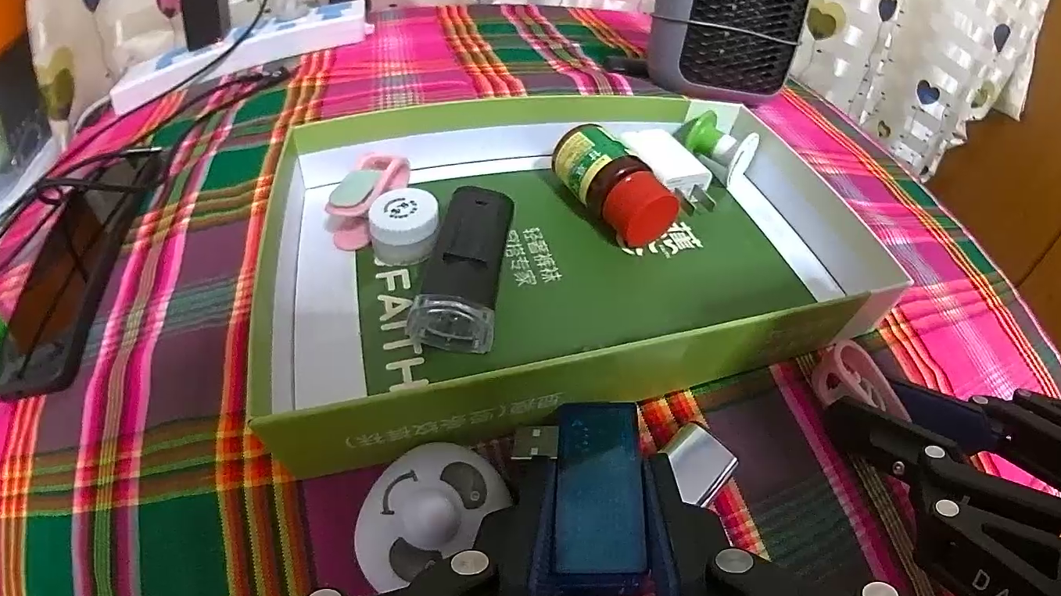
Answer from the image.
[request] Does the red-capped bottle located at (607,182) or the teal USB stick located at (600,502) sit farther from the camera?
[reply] The red-capped bottle.
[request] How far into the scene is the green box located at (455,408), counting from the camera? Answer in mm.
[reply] 115 mm.
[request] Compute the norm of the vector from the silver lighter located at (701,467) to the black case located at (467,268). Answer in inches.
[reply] 3.7 in.
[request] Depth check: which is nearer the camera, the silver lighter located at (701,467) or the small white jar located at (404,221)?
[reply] The silver lighter.
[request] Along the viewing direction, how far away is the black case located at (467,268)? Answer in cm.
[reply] 14.7 cm.
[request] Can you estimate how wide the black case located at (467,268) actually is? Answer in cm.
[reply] 2.4 cm.
